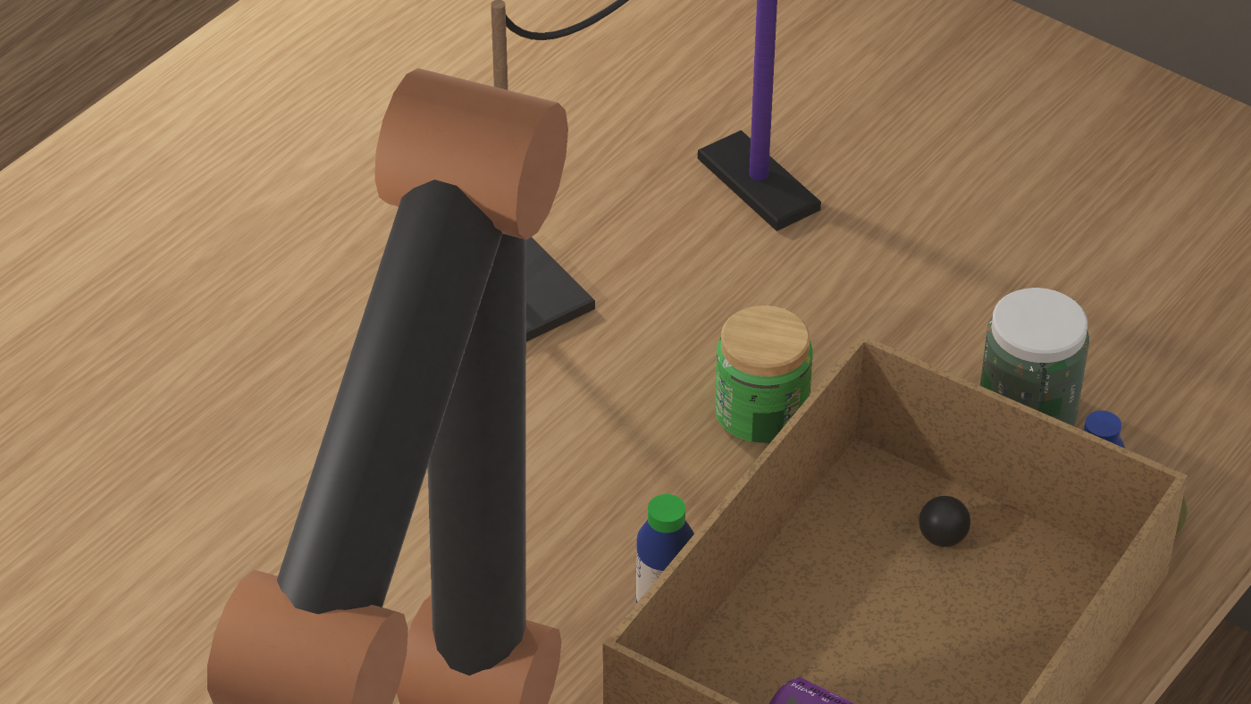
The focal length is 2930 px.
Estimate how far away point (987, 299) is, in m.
2.67
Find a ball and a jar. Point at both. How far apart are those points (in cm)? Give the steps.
Ball: pixel (944, 521), depth ≈ 242.1 cm
Jar: pixel (761, 372), depth ≈ 247.5 cm
Offset across the image ≈ 19.3 cm
Depth offset = 247.5 - 242.1 = 5.4 cm
Total distance = sqrt(offset across the image^2 + depth offset^2) = sqrt(19.3^2 + 5.4^2) = 20.0 cm
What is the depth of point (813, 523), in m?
2.47
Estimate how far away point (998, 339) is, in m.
2.48
